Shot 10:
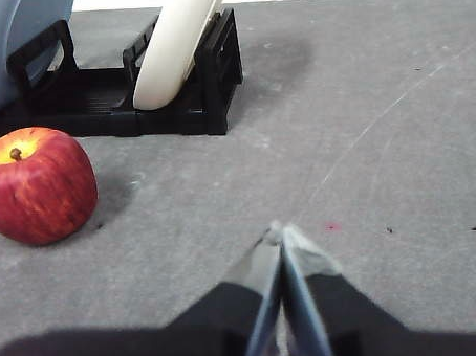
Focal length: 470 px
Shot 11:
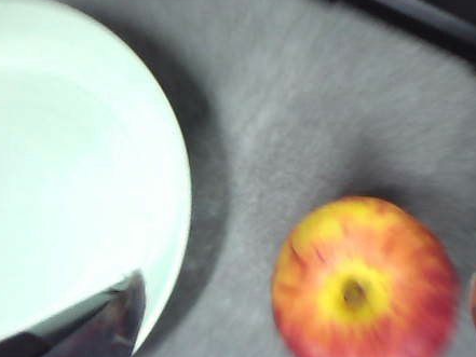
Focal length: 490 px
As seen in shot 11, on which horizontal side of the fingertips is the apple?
Right
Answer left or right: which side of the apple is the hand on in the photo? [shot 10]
Right
